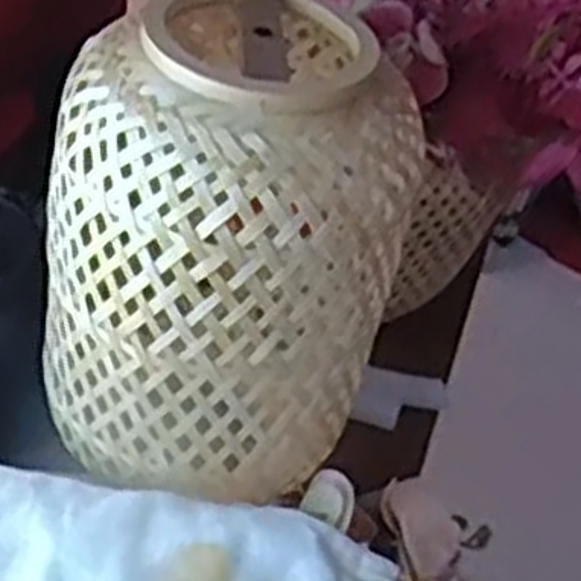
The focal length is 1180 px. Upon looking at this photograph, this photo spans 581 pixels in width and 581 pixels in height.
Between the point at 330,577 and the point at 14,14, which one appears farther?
the point at 14,14

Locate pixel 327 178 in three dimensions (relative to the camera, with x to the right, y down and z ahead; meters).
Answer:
(0.018, -0.053, 0.574)

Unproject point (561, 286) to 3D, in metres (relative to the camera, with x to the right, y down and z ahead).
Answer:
(0.536, -0.006, 2.390)

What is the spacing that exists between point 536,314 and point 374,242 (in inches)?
69.36

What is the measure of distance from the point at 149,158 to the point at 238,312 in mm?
92

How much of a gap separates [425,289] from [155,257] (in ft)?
1.109

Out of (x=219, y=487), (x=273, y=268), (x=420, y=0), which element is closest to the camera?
(x=273, y=268)

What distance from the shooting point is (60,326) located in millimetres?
676

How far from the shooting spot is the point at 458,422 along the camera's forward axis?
2327 millimetres

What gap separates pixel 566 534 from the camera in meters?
2.294

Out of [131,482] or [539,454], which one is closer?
[131,482]

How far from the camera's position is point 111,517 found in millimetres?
634

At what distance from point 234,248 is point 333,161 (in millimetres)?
63

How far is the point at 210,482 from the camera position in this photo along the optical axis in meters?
0.684

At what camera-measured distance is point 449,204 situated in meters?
0.817

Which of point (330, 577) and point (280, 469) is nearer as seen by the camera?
point (330, 577)

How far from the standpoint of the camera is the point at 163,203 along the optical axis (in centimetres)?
57.0

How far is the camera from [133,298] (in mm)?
609

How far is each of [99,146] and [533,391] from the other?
183.3 cm

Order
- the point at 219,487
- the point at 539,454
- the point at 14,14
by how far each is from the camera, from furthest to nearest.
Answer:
the point at 539,454
the point at 14,14
the point at 219,487

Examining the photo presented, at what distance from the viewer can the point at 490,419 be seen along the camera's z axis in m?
2.328

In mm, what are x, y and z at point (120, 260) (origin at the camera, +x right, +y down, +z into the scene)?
(-86, -15, 599)

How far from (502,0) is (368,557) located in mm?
358
